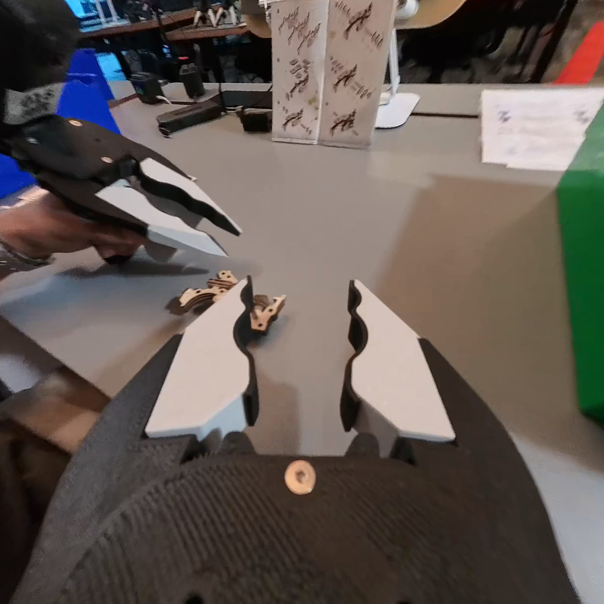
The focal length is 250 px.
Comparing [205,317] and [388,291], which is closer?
[205,317]

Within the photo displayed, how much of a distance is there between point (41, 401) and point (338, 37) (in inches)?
22.14

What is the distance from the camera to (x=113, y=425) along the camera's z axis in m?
0.062

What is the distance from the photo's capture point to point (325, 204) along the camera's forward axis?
0.314 metres

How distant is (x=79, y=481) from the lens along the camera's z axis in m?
0.052

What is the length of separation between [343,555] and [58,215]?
0.296m

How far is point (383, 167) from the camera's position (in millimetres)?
352

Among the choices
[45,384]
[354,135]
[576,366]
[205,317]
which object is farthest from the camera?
[354,135]

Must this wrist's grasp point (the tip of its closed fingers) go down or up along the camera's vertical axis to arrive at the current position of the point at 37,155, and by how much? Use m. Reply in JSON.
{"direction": "up", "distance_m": 0.088}

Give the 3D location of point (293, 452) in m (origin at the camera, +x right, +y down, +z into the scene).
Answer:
(-0.005, 0.093, 0.157)

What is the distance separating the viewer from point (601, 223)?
7.00 inches

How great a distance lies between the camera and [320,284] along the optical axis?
237 mm

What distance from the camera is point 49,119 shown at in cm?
19.4

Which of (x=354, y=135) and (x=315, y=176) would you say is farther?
(x=354, y=135)

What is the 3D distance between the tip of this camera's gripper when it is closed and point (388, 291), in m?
0.104

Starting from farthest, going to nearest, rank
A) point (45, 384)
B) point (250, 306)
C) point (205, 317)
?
point (45, 384)
point (250, 306)
point (205, 317)

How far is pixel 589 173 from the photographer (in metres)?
0.214

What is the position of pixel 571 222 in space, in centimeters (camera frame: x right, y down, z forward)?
(23.7, -7.0, 22.3)

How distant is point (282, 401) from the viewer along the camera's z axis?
17.6 cm

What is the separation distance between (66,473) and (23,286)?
0.352 m

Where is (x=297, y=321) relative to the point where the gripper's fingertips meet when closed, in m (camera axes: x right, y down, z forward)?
(-0.004, 0.031, 0.062)

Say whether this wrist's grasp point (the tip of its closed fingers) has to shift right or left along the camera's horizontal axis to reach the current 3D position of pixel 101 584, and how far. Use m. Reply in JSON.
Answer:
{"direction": "left", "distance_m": 0.030}

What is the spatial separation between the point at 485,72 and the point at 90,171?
382.6 cm

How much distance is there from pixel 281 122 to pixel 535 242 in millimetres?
400

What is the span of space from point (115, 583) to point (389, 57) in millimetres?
594

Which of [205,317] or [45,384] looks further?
[45,384]

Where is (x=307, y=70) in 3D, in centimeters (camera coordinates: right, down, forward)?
(0.8, -34.4, 37.6)
